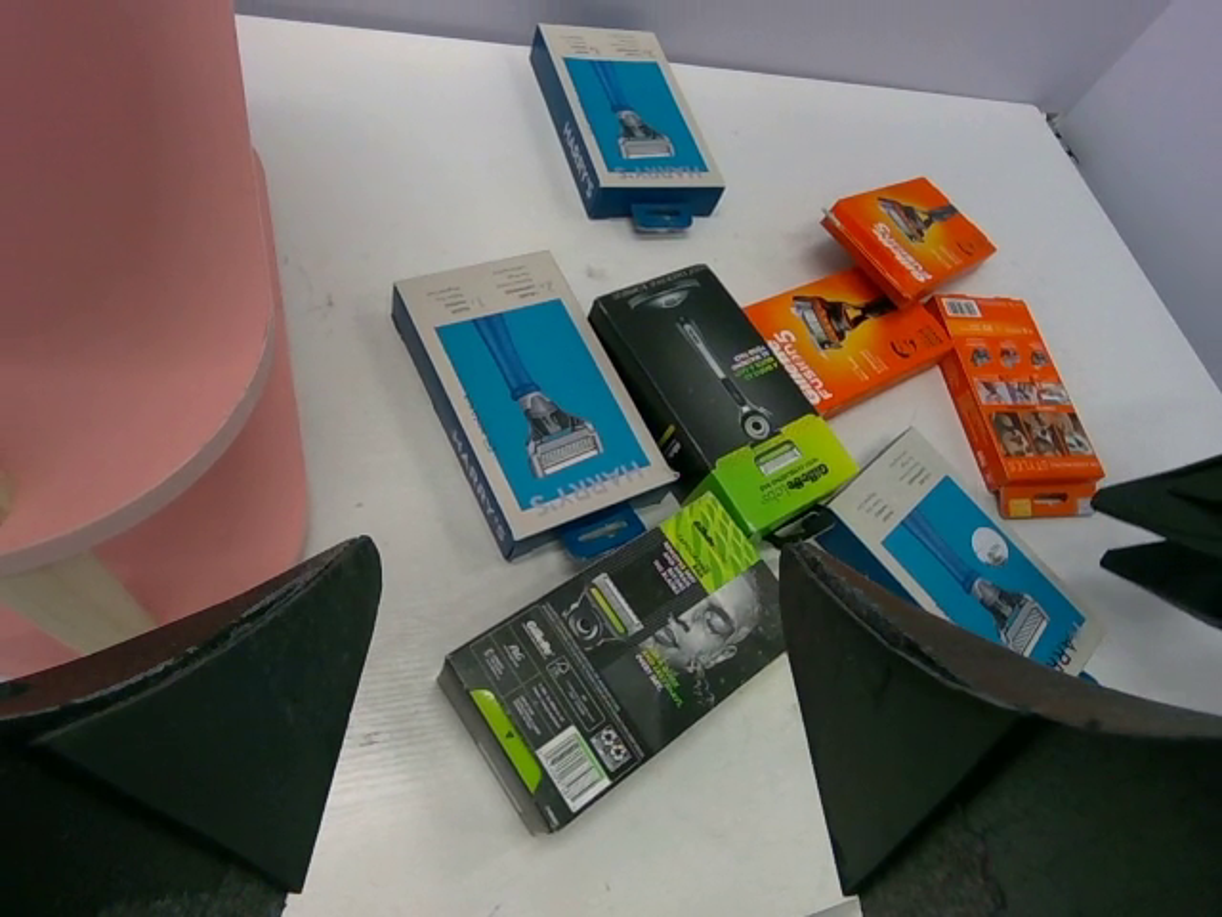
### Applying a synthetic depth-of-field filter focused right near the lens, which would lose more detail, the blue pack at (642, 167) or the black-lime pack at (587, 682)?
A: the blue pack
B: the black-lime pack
A

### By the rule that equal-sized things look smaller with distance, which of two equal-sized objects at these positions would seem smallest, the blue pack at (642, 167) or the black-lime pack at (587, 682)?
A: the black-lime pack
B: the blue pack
B

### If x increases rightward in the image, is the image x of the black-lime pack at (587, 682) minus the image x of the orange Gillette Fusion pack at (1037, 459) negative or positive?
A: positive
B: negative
B

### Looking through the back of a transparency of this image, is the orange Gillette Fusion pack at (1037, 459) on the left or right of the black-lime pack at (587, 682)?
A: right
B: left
B

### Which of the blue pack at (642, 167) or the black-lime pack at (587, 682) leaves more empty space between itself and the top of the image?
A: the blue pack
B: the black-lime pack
B

